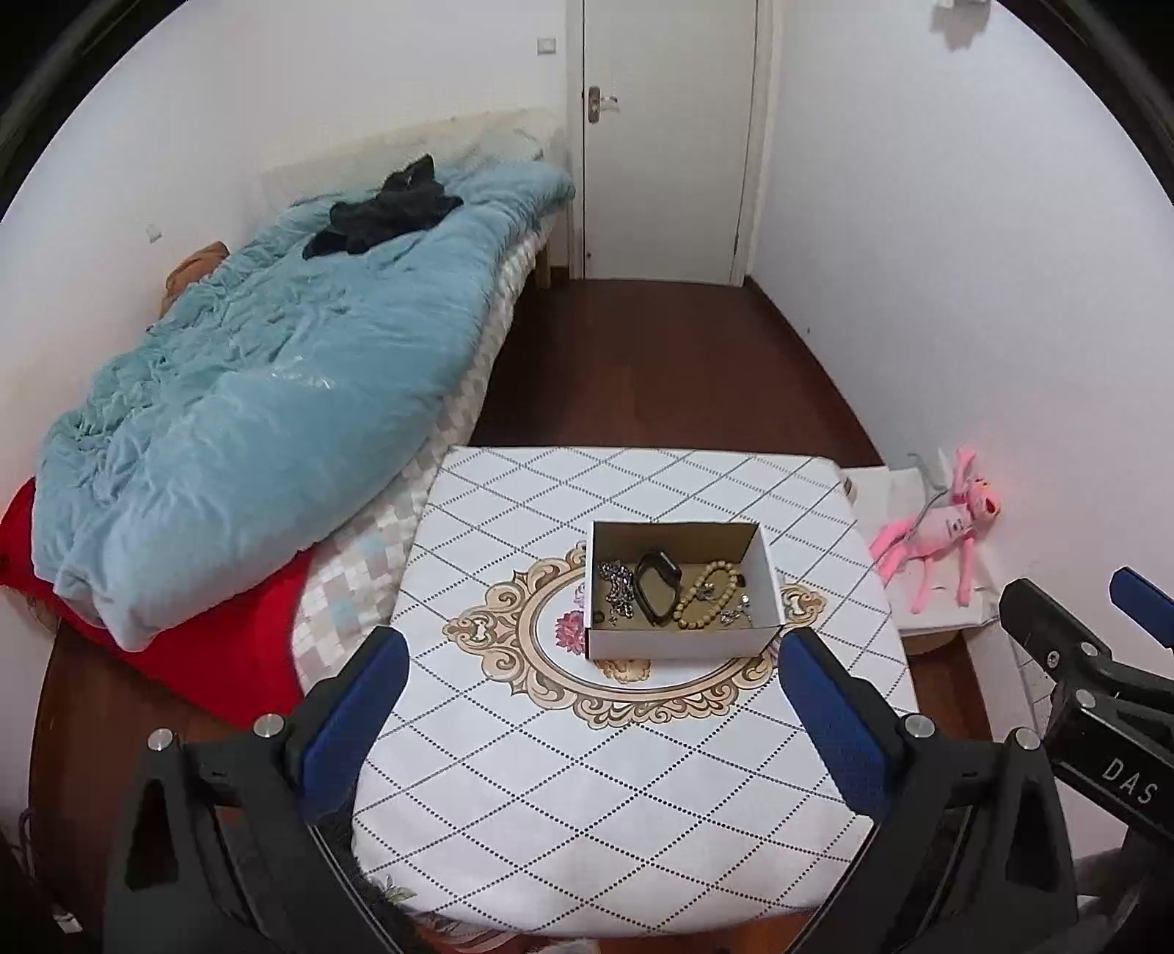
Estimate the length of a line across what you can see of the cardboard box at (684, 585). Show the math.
Physical size ≈ 13.4 cm
Edges: (684, 522), (684, 659)
Size in pixels = 659 − 522 = 137 px
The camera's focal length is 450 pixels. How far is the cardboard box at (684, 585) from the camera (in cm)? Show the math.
Depth = focal length × physical size / size in pixels = 450 × 13.4 / 137 = 44.0 cm
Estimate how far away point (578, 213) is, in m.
1.85
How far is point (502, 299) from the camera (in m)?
0.99
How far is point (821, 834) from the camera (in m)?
0.28
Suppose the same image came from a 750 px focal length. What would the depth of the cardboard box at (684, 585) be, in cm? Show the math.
Depth = focal length × physical size / size in pixels = 750 × 13.4 / 137 = 73.4 cm
